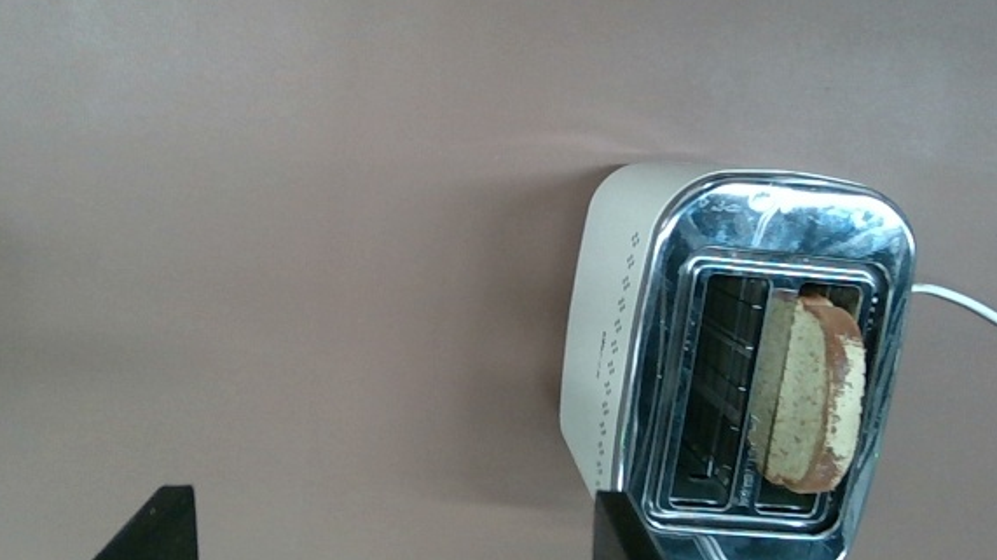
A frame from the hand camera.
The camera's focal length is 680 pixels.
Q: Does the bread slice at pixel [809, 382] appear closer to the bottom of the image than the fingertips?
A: No.
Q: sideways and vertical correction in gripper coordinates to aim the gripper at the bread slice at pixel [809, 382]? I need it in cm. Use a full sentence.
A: Aligning the claw with the bread slice at pixel [809, 382] in the gripper's own frame takes 20.3 cm right and 2.7 cm down.
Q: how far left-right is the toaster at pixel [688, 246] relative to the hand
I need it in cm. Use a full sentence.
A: The arm's lateral step to align the jaws with the toaster at pixel [688, 246] is 14.4 cm right.
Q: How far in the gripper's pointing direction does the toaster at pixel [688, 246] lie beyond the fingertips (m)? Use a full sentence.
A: In the gripper's forward direction, the gap from the tips to the toaster at pixel [688, 246] measures 0.206 m.
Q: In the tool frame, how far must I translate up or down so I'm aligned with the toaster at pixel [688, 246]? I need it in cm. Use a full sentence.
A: For the arm to point straight at the toaster at pixel [688, 246], its up/down shift in the gripper frame is 4.3 cm up.
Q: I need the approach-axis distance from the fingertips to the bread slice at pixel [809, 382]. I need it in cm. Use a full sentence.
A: The along-axis distance from the fingertips to the bread slice at pixel [809, 382] works out to 18.4 cm.
